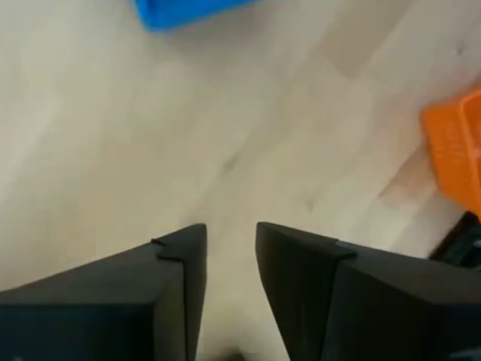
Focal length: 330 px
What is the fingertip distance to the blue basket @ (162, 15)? 0.182 metres, roughly.
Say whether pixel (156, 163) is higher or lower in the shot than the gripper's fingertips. In the shot, pixel (156, 163) appears higher than the gripper's fingertips.
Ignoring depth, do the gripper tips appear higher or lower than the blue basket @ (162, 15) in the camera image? In the camera image, the gripper tips appear lower than the blue basket @ (162, 15).
